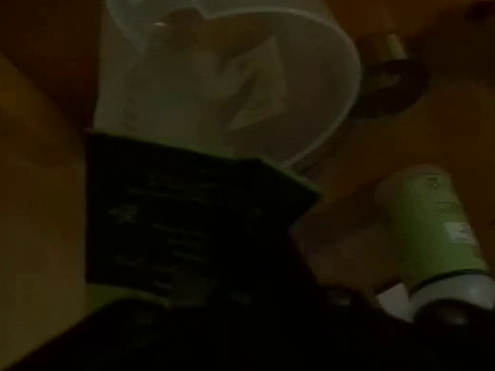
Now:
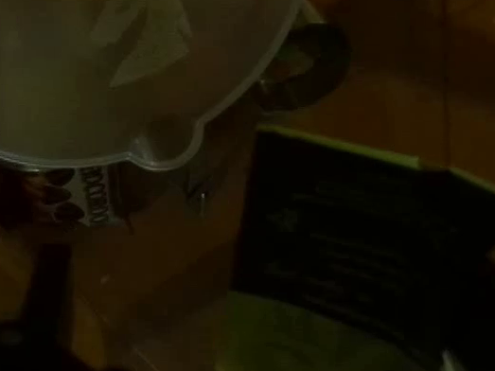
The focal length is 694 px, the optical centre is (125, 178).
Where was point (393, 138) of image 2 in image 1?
[479, 128]
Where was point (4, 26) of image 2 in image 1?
[157, 83]
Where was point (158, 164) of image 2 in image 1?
hidden
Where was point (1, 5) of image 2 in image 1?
[155, 65]
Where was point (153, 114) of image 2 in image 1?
[260, 151]
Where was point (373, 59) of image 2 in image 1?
[455, 71]
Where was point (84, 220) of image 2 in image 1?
hidden
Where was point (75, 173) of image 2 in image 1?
hidden
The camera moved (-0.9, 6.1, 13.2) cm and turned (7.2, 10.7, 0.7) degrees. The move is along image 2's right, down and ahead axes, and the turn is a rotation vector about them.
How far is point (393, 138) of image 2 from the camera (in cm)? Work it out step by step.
In image 1: (479, 128)
Lens distortion: small
With the camera's turn undone = (479, 128) rotated by (-7.2, -10.7, -0.7) degrees = (328, 213)
Shift in y = 213 − 138 = 75 px
Pixels from centre = 213 − 178 = 35 px
Depth = (focal length × move down − pixels from centre × move ahead) ÷ shift = (694 × 6.1 − 35 × 13.2) ÷ 75 = (4233.4 − 462) ÷ 75 = 3771.4 ÷ 75 = 50.3 cm
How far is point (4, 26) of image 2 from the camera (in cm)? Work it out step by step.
In image 1: (157, 83)
Lens distortion: small
With the camera's turn undone = (157, 83) rotated by (-7.2, -10.7, -0.7) degrees = (26, 171)
Shift in y = 171 − 26 = 145 px
Pixels from centre = 171 − 178 = -7 px
Depth = (focal length × move down − pixels from centre × move ahead) ÷ shift = (694 × 6.1 − (-7) × 13.2) ÷ 145 = (4233.4 − (-92.4)) ÷ 145 = 4325.8 ÷ 145 = 29.8 cm
